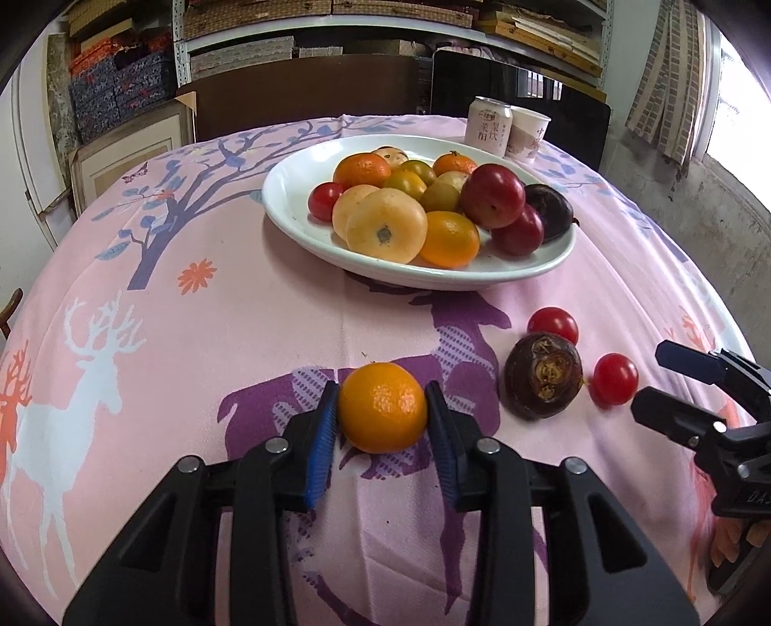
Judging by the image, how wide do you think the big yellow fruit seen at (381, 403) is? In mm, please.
33 millimeters.
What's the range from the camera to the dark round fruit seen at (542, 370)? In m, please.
0.120 meters.
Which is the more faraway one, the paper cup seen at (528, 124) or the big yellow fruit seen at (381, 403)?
The paper cup.
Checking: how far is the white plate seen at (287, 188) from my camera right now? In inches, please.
8.6 inches.
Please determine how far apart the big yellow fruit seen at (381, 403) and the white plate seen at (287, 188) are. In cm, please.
19.5 centimeters.
